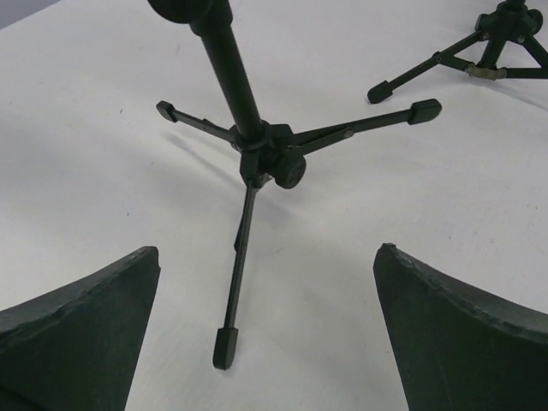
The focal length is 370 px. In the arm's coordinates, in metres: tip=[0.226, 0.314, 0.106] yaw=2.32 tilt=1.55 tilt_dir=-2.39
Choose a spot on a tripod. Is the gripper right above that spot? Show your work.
Tripod: at (513, 25)
Spot straight below the gripper: (283, 334)
Error right in the image: about 0.196 m
Error up in the image: about 0.223 m
Image right, in the arm's axes = (cos(yaw), sin(yaw)) = (cos(2.32), sin(2.32)) = (-0.681, 0.732)
Image up, in the arm's axes = (-sin(yaw), cos(yaw)) = (-0.732, -0.681)
Move = error right * image right + error up * image up = 0.196 * (-0.681, 0.732) + 0.223 * (-0.732, -0.681) = (-0.297, -0.008) m
Goal = tip + move = (0.226, 0.314) + (-0.297, -0.008) = (-0.071, 0.306) m
Length of the move = sqrt((-0.297)^2 + (-0.008)^2) = 0.297 m
Lined up (within 0.02 m)? 0.297 >= 0.02, so no
